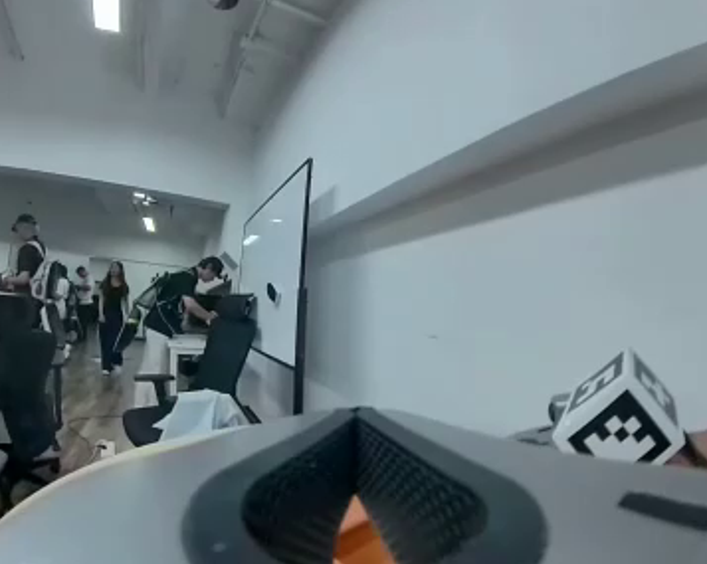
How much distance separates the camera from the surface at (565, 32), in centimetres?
Its depth is about 45.0cm.

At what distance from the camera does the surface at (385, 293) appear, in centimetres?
Roughly 118.7cm from the viewpoint.

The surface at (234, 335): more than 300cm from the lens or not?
no

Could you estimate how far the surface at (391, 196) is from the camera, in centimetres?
104.4cm from the camera.

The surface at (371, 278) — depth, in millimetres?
The depth is 1274mm.

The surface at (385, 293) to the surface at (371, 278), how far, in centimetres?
It comes to 12.0cm.

